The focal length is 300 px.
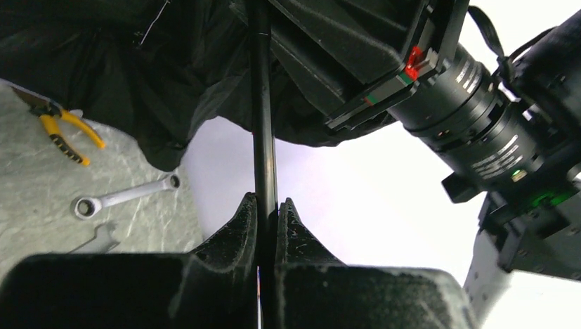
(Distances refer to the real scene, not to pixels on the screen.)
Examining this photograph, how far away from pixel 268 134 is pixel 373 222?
20.53 inches

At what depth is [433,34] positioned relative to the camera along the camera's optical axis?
0.502 ft

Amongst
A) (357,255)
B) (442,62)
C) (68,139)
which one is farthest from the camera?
(357,255)

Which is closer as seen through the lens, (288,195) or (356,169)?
(356,169)

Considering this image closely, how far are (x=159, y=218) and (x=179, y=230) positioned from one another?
0.059 meters

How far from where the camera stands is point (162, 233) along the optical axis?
56.5 centimetres

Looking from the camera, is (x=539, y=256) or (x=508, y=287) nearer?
(x=539, y=256)

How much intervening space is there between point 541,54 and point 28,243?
522 millimetres

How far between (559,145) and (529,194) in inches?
1.34

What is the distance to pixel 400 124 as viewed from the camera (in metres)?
0.570

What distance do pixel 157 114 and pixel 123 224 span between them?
0.221 metres

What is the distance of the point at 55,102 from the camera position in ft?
1.362

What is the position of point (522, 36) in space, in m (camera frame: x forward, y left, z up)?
(0.481, -0.368, 0.203)

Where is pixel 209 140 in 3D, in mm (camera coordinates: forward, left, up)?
(690, 184, 55)

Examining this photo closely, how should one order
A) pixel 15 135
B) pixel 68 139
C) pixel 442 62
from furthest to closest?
pixel 68 139 > pixel 15 135 > pixel 442 62

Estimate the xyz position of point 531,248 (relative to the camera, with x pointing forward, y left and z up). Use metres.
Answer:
(0.194, -0.155, -0.054)

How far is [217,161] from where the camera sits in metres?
0.688

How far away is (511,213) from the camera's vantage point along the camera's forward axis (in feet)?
0.642

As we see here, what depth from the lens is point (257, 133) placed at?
12.1 centimetres

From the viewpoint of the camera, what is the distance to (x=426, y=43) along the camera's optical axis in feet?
0.483

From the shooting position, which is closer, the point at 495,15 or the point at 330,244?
the point at 495,15

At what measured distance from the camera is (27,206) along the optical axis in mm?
368

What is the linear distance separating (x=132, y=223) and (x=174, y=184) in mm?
131
